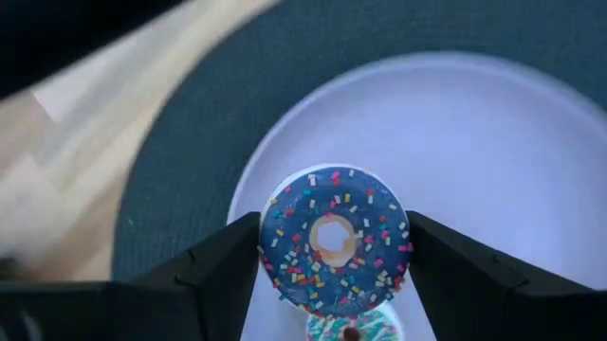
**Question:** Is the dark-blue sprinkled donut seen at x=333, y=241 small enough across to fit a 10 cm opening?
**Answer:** yes

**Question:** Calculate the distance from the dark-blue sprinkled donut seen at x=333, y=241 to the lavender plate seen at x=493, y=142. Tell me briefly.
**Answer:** About 11.5 cm.

